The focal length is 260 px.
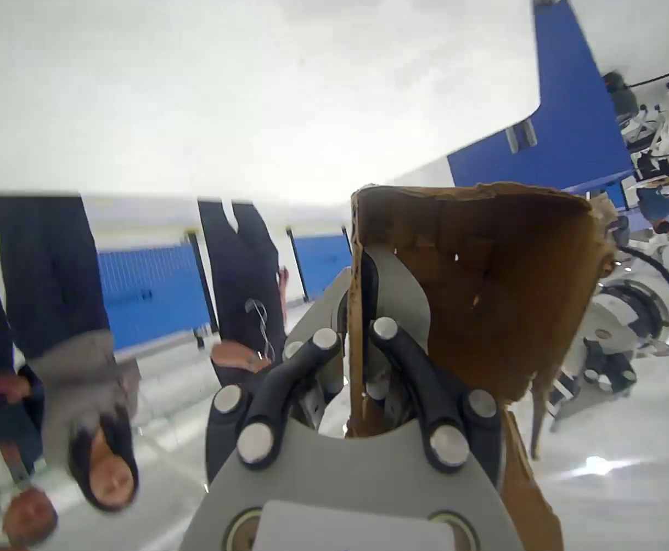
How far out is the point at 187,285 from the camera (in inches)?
121.31

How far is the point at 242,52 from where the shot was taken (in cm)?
23.1

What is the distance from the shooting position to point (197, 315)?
3.192m

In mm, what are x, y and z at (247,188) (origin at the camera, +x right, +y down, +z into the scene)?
(-179, -186, 556)

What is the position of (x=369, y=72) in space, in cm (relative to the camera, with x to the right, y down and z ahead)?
(4.2, -24.0, 29.2)

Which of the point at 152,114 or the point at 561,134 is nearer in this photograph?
the point at 152,114

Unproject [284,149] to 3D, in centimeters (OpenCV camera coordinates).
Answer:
(-8.0, -21.3, 43.7)

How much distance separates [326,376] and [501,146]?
1.309 m

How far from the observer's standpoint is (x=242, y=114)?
0.323 m

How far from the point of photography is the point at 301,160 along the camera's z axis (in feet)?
1.607

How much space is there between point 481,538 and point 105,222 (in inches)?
112.41

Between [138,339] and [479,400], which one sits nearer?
[479,400]

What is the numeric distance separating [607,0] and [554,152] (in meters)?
0.757

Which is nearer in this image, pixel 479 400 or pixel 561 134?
pixel 479 400

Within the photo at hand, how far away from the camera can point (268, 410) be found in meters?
0.068

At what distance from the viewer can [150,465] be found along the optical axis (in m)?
4.468

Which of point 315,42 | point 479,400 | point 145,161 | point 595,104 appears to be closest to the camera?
point 479,400

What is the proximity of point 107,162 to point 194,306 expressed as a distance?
3147 mm

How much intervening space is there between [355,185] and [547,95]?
0.886 meters

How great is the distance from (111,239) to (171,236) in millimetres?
545

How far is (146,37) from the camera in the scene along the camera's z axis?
0.194m

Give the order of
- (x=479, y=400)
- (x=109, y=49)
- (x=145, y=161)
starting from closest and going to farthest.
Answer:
(x=479, y=400), (x=109, y=49), (x=145, y=161)

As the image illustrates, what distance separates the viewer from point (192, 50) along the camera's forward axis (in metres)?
0.217
